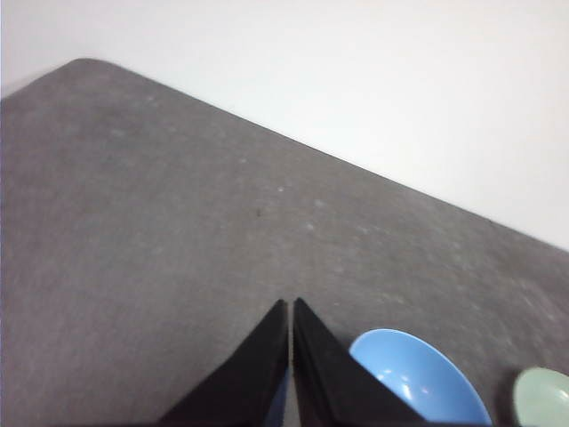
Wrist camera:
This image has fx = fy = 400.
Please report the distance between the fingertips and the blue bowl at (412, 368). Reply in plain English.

30.7 cm, roughly.

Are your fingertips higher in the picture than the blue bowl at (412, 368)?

Yes.

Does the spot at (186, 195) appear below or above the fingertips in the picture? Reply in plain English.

The spot at (186, 195) appears above the fingertips in the picture.

